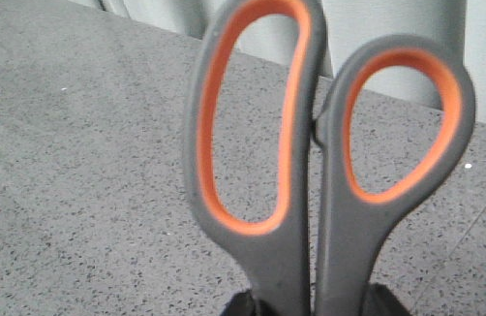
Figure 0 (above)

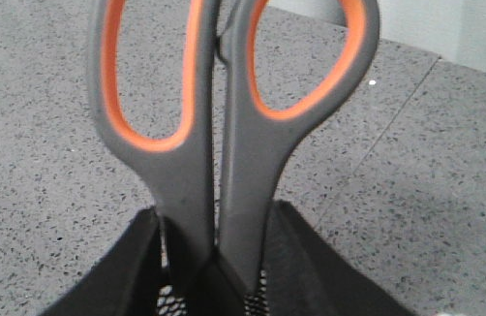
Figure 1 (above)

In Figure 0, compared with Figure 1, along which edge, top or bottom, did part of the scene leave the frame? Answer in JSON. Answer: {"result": "bottom"}
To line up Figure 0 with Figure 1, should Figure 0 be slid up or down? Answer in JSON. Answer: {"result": "up"}
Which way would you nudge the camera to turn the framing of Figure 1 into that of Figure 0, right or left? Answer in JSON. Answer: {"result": "left"}
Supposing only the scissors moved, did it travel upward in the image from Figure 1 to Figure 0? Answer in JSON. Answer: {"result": "no"}
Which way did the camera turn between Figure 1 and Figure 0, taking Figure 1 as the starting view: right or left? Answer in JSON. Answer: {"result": "left"}
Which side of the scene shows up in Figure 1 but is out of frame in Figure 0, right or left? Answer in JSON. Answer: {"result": "right"}
